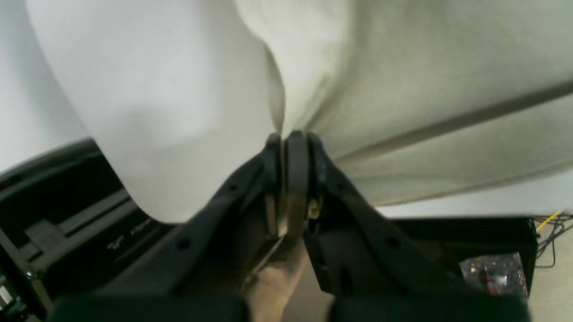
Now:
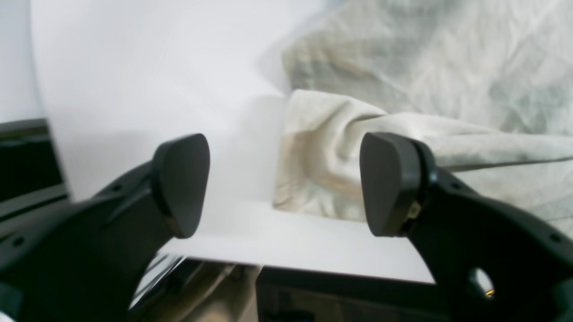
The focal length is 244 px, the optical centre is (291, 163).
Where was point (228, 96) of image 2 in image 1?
[196, 95]
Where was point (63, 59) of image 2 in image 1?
[86, 94]
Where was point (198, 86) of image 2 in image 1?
[173, 92]
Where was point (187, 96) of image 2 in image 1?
[169, 102]
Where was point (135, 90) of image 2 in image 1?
[136, 106]
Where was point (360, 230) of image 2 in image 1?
hidden
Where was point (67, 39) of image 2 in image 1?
[82, 78]
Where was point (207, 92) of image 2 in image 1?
[181, 96]
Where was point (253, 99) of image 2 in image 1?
[214, 93]
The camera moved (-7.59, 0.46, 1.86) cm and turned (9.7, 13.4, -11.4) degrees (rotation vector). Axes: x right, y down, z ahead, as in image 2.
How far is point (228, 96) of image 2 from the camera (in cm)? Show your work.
Match in image 1: (196, 95)
Lens distortion: small
With the camera's turn undone = (196, 95) rotated by (-9.7, -13.4, 11.4) degrees = (142, 108)
Disparity in x = 142 - 228 = -86 px
Pixels from centre = 142 - 291 = -149 px
Depth = (focal length × move right - pixels from centre × move ahead) / disparity = (244 × (-7.59) - (-149) × 1.86) / (-86) = (-1851.96 - (-277.14)) / (-86) = -1574.82 / (-86) = 18.3 cm
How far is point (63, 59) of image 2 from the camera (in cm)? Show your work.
Match in image 1: (86, 94)
Lens distortion: small
With the camera's turn undone = (86, 94) rotated by (-9.7, -13.4, 11.4) degrees = (-1, 72)
Disparity in x = -1 - 63 = -64 px
Pixels from centre = -1 - 291 = -292 px
Depth = (focal length × move right - pixels from centre × move ahead) / disparity = (244 × (-7.59) - (-292) × 1.86) / (-64) = (-1851.96 - (-543.12)) / (-64) = -1308.84 / (-64) = 20.5 cm
